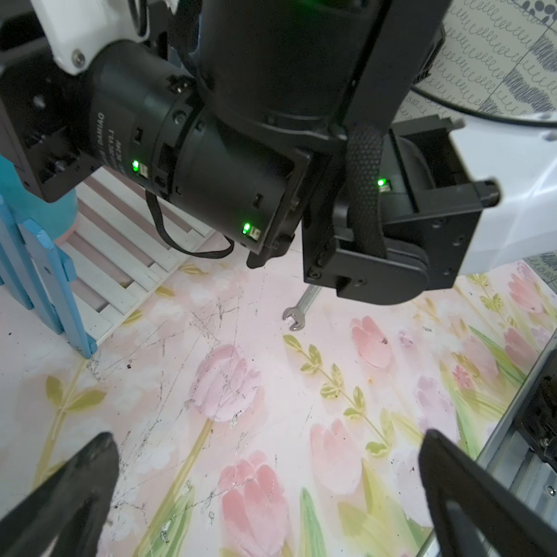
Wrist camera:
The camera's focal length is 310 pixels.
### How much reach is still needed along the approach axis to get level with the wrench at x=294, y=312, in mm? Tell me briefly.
The axial distance from the jaws to the wrench at x=294, y=312 is 260 mm.

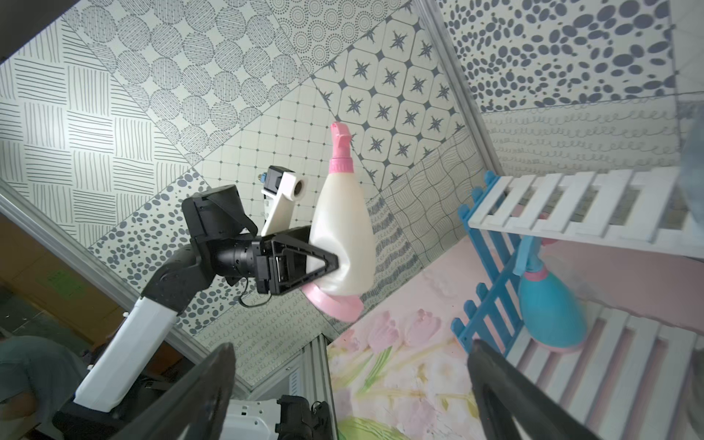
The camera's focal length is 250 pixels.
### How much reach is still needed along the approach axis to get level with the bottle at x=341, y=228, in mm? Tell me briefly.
The axial distance from the jaws to the bottle at x=341, y=228 is 188 mm.

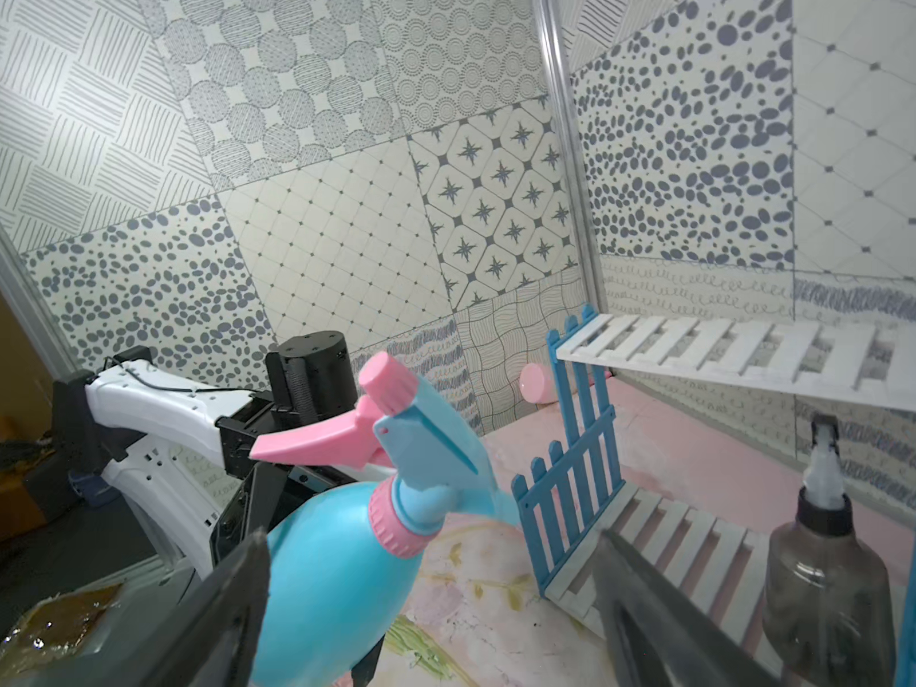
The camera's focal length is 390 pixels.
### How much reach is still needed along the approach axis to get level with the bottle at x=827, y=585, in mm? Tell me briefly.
The axial distance from the jaws to the bottle at x=827, y=585 is 131 mm.

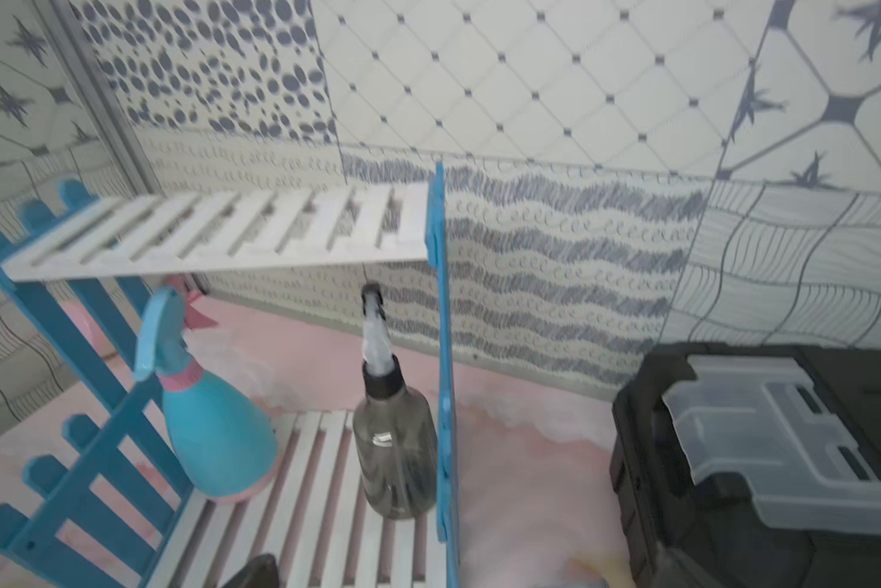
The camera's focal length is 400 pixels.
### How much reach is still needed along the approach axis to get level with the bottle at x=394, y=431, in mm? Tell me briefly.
The axial distance from the jaws to the bottle at x=394, y=431 is 207 mm.

